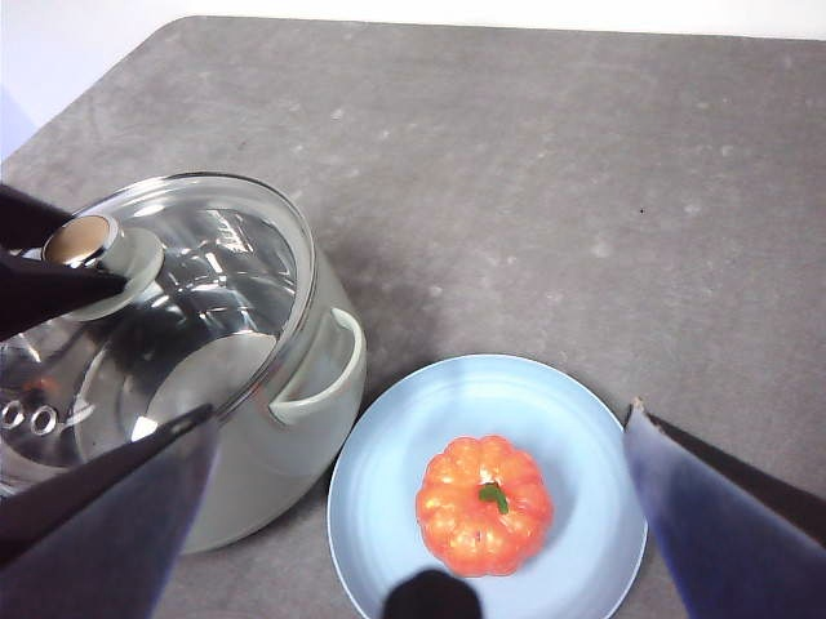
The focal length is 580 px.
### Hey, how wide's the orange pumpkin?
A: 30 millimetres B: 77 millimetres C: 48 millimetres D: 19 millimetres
B

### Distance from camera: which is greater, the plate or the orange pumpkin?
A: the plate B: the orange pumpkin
A

